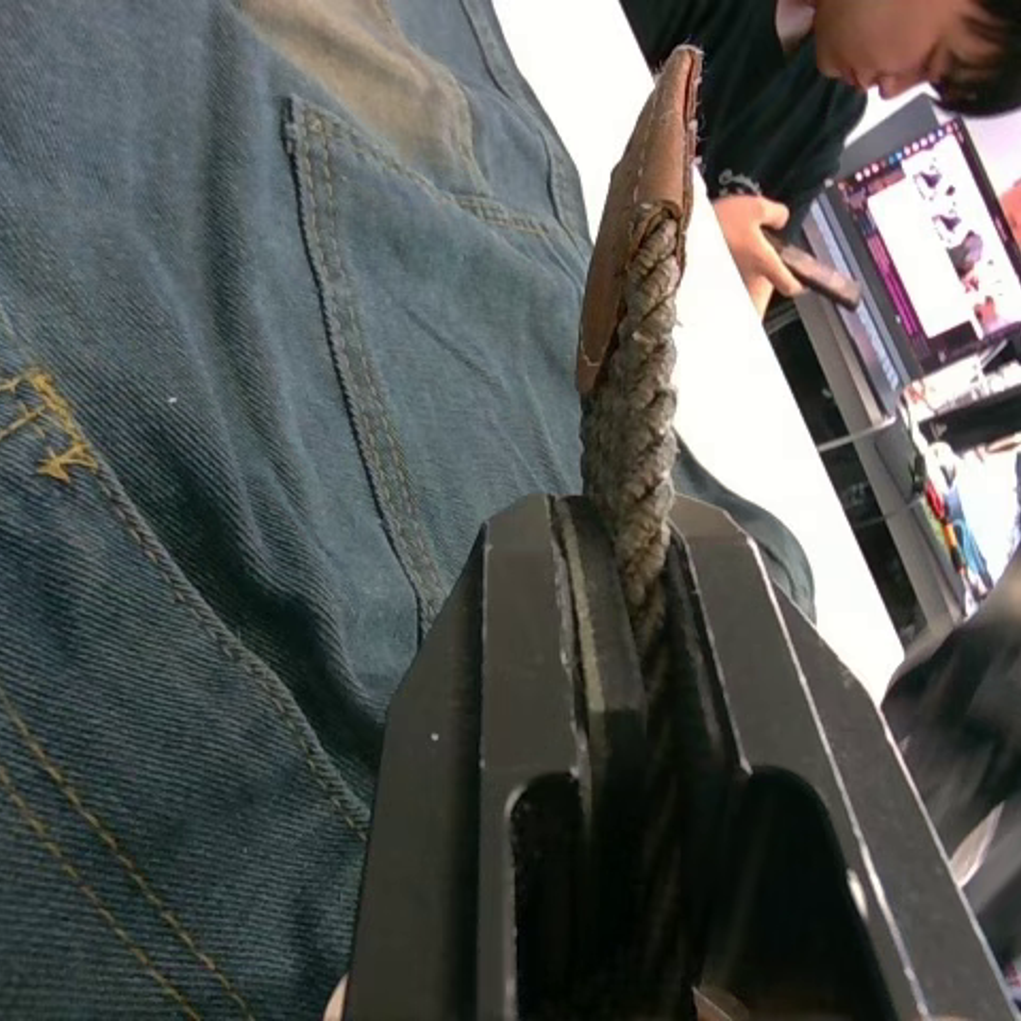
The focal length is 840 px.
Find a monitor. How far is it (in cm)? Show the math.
Location: (943, 266)
Endpoints: (891, 151), (980, 349)
Apparent size = √((980 − 891)² + (349 − 151)²) = 217 px
Real size ≈ 34.0 cm
Distance from the camera = focal length × real size / apparent size = 840 × 34.0 / 217 = 131.6 cm
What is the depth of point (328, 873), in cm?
14.4
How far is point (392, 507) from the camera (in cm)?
20.4
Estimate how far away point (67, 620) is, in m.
0.124
